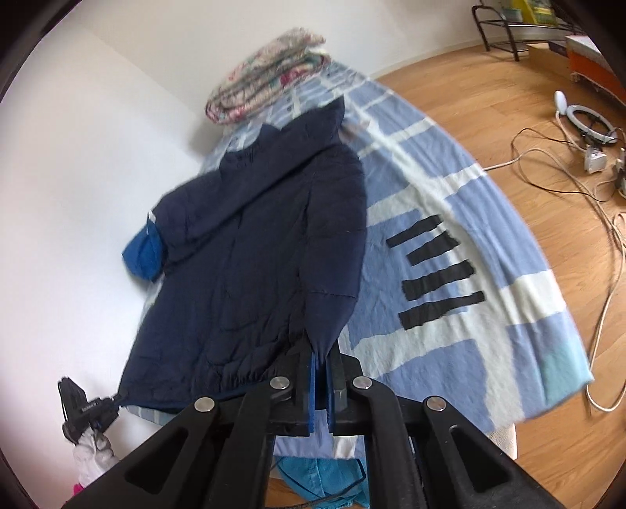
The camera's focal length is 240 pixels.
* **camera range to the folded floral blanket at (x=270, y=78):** 91.5 centimeters
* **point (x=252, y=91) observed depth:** 95.4 centimeters
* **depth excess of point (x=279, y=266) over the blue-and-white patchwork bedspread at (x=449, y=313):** 13.4 centimeters
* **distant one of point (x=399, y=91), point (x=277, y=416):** Point (x=399, y=91)
